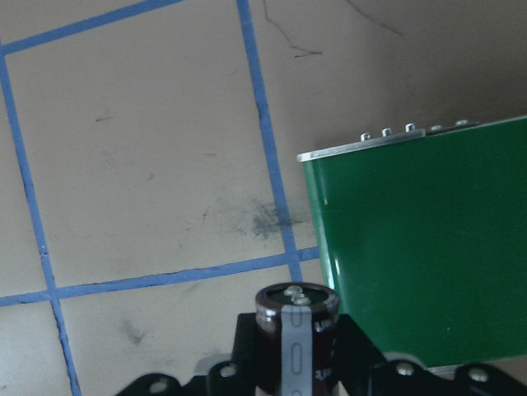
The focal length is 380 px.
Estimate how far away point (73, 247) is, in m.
0.370
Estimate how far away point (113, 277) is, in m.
0.366
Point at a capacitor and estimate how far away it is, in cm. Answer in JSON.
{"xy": [297, 313], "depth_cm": 12.9}
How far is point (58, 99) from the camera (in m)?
0.358
